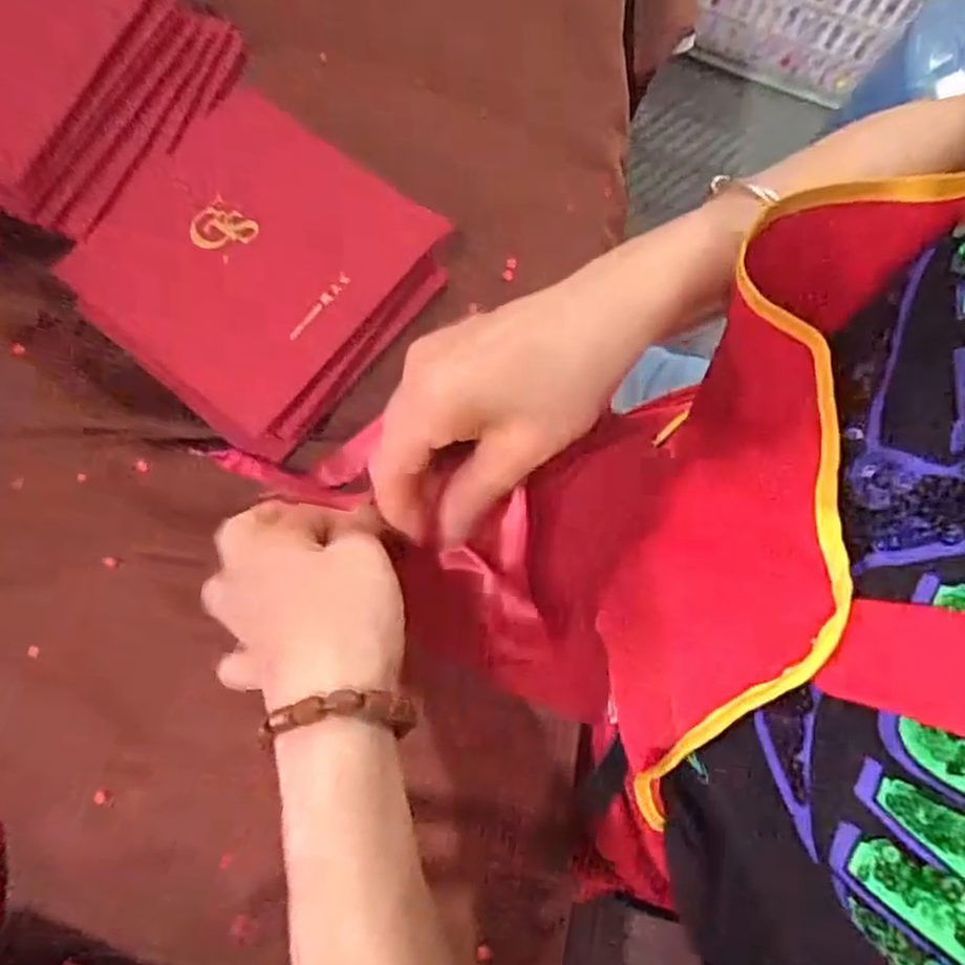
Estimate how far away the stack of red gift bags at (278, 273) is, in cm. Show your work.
Edges: (356, 162), (160, 383)
True size ≈ 14.9 cm
Size in pixels = √((356 − 160)² + (383 − 162)²) = 295 px
Focal length ≈ 710 px
Depth = focal length × true size / size in pixels = 710 × 14.9 / 295 = 35.9 cm
